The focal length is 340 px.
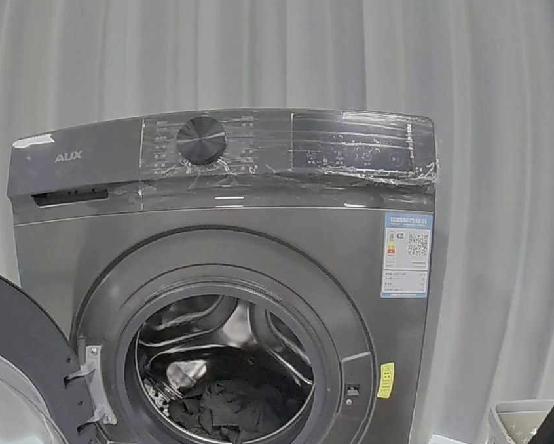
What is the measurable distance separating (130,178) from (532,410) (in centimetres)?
87.2

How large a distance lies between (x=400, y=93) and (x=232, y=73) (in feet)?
1.474

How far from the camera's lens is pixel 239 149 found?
0.430 m

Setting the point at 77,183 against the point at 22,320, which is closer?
the point at 22,320

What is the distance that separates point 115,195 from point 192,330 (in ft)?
1.377

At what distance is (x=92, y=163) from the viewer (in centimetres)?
43.0

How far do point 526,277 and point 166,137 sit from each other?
3.236ft

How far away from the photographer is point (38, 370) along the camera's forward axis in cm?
34.3

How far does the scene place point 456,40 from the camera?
82.9 centimetres

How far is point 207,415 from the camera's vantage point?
580 mm

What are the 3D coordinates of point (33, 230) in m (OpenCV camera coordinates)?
(-0.351, -0.006, 0.437)

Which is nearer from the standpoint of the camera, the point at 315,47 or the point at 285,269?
the point at 285,269

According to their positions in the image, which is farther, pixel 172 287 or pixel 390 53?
pixel 390 53

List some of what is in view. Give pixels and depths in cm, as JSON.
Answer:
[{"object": "machine", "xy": [234, 343], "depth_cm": 73.4}]

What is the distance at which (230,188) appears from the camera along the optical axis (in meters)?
0.431

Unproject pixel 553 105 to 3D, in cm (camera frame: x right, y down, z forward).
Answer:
(78.9, -39.4, 83.5)

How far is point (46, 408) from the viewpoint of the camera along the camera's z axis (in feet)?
1.115

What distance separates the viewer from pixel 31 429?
28.3cm
